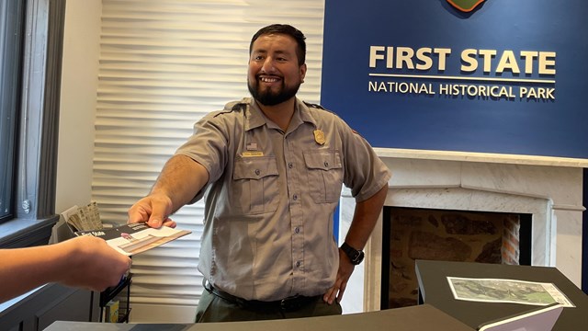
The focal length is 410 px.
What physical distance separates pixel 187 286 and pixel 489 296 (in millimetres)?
2491

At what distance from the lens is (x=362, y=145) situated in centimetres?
188

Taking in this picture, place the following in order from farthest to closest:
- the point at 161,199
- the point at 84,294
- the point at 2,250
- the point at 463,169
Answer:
the point at 463,169
the point at 84,294
the point at 161,199
the point at 2,250

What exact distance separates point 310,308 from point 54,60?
7.25 ft

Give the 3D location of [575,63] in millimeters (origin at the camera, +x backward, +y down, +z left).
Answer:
(-2932, -717, -1990)

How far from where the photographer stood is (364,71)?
3.09 meters

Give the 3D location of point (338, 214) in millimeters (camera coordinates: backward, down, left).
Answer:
(-3094, 367, -332)

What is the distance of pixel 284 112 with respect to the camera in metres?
1.70

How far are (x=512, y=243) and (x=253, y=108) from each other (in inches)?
103

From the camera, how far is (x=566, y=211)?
290 cm

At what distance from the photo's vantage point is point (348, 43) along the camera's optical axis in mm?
3096

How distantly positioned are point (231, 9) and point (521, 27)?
2.12 metres

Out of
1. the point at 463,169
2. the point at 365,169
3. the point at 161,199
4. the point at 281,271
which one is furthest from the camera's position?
the point at 463,169

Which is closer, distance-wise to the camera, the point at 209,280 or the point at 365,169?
the point at 209,280

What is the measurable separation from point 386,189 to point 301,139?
0.57m

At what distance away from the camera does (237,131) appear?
159 cm

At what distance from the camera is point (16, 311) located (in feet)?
6.15

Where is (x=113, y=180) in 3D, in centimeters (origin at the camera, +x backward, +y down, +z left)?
(-327, 12, 142)

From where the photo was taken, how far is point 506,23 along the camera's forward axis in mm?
2977

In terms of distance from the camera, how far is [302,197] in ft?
5.30

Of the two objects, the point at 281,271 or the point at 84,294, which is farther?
the point at 84,294

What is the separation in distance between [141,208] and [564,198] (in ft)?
9.74

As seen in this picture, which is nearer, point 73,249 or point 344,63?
point 73,249
